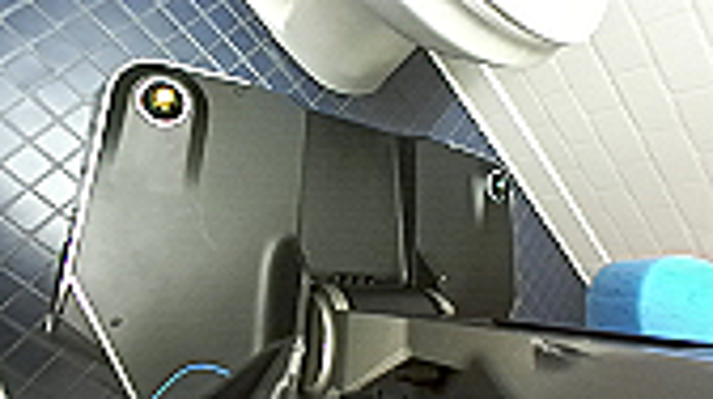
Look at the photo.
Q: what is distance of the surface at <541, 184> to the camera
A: 111.0 cm
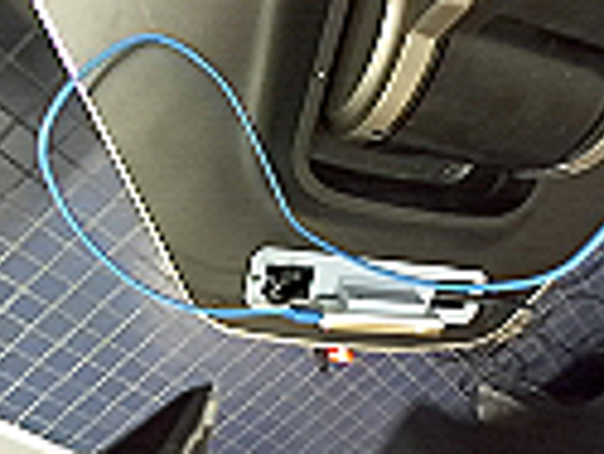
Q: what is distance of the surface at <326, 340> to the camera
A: 37.0 cm
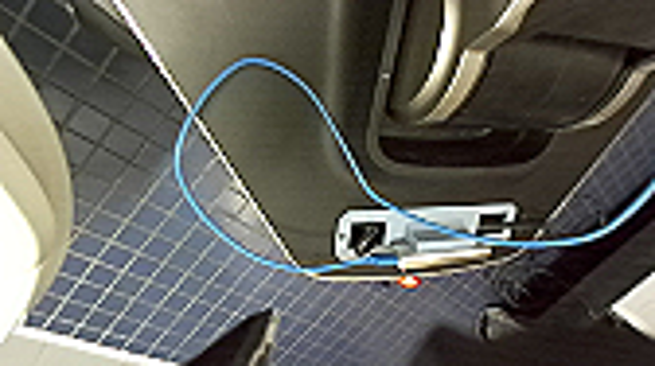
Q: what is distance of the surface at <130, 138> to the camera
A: 55.7 cm
